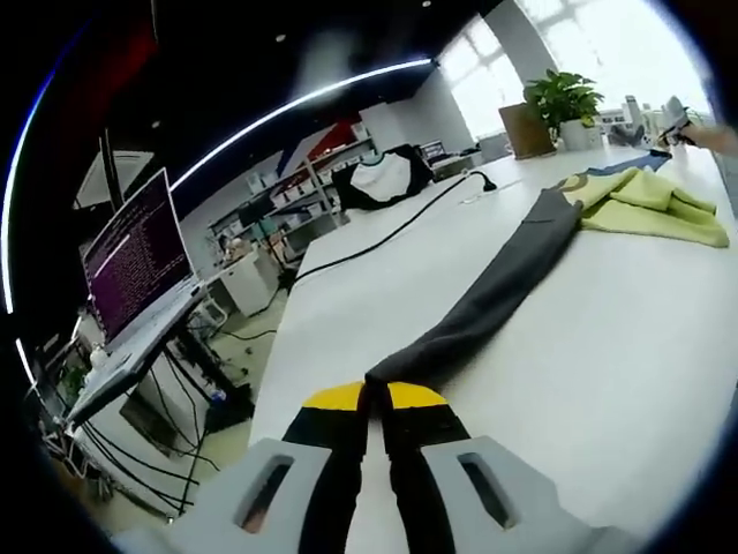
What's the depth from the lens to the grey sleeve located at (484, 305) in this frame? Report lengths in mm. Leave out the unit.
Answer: 179
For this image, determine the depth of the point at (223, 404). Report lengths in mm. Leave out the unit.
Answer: 1273
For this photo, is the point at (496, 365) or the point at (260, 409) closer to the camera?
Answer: point at (496, 365)
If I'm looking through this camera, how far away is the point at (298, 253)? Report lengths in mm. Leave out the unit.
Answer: 4704
